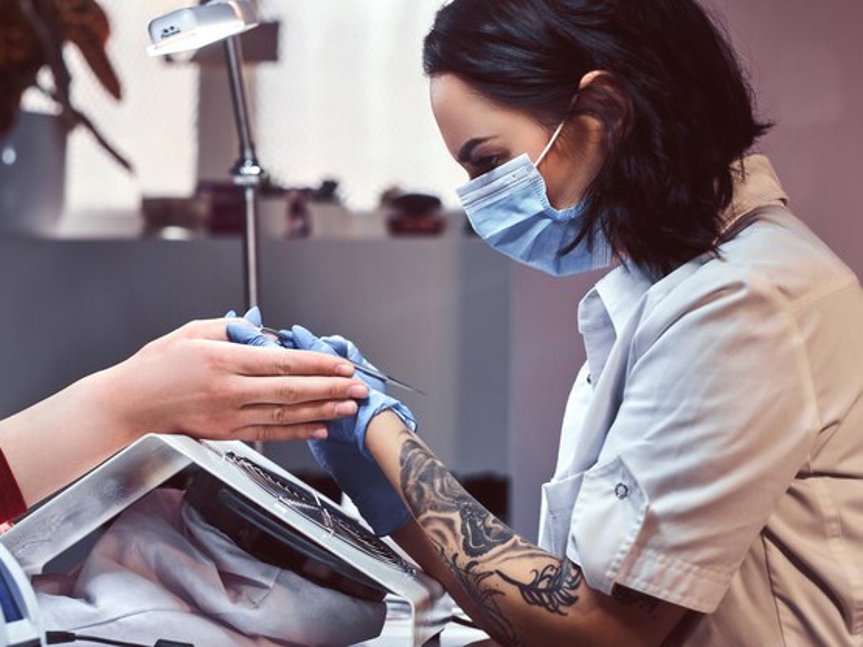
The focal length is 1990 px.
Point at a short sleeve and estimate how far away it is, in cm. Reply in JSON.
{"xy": [697, 446], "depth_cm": 135.6}
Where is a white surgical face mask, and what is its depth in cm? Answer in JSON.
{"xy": [531, 219], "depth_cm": 157.4}
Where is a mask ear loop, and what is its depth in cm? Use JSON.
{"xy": [558, 132], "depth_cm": 152.6}
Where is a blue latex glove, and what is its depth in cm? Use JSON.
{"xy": [351, 456], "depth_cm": 158.1}
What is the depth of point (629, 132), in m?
1.507
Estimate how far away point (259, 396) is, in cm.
148.6
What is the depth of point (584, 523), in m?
1.392
